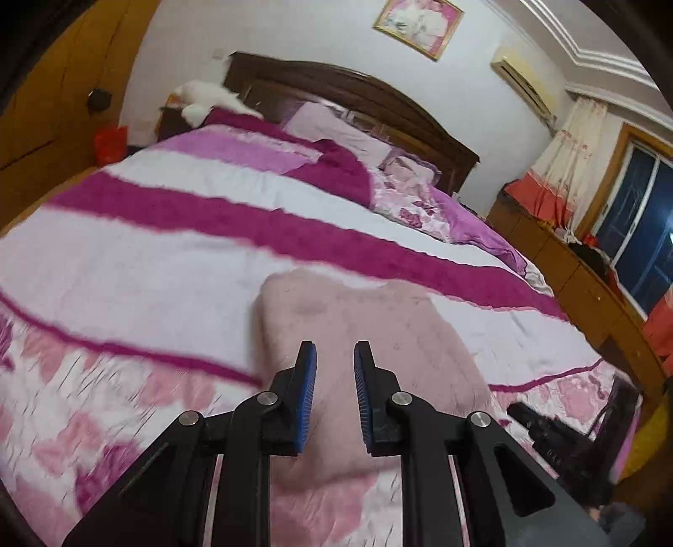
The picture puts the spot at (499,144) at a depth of one hundred seventy-six centimetres.
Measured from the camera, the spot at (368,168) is one hundred eleven centimetres away.
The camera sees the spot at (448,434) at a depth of six centimetres.
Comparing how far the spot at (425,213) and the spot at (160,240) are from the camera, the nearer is the spot at (160,240).
